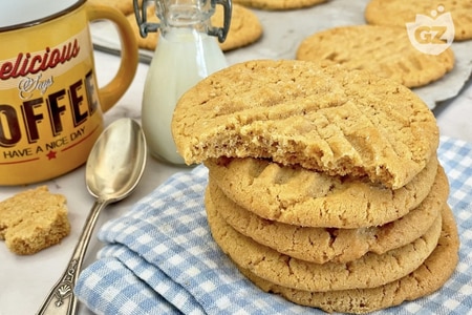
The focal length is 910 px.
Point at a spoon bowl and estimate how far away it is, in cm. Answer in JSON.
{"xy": [116, 161], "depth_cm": 41.2}
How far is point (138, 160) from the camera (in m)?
0.41
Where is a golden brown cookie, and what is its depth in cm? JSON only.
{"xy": [308, 121], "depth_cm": 33.0}
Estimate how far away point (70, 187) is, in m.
0.41
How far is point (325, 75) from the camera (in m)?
0.36
